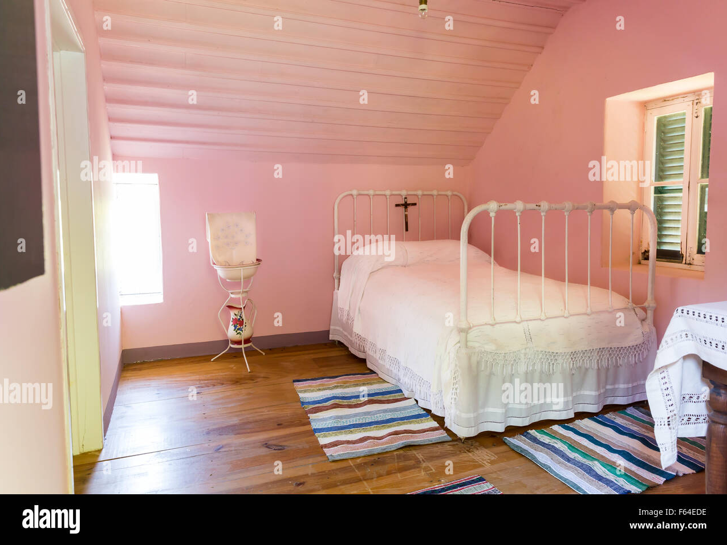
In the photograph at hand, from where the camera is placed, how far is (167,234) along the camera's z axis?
3.81m

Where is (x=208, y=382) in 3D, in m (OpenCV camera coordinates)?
(-1.00, 0.71, 3.36)

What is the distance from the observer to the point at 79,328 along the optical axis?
2332mm

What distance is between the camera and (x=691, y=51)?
108 inches

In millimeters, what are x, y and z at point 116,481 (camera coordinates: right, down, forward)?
(-1017, 859, 2135)

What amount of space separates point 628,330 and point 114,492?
8.36 ft

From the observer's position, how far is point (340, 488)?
2051mm

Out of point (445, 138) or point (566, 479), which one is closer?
point (566, 479)

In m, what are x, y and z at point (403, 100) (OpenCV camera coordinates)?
(0.30, -1.27, 3.84)

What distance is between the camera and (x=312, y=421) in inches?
107

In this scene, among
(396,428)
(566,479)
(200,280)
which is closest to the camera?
(566,479)

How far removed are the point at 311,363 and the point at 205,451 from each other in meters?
1.42

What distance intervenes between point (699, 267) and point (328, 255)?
8.50ft

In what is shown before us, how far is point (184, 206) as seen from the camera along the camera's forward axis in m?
3.83

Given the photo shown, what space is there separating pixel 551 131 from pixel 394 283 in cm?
164

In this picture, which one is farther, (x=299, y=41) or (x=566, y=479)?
(x=299, y=41)

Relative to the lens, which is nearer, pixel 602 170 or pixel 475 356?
pixel 475 356

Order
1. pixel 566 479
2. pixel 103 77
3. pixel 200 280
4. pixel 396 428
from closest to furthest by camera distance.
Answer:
1. pixel 566 479
2. pixel 396 428
3. pixel 103 77
4. pixel 200 280

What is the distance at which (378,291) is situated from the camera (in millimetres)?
3422

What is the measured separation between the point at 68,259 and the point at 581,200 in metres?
3.06

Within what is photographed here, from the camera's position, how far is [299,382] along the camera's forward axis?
10.9ft

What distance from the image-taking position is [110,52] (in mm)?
3001

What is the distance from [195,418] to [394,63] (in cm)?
258
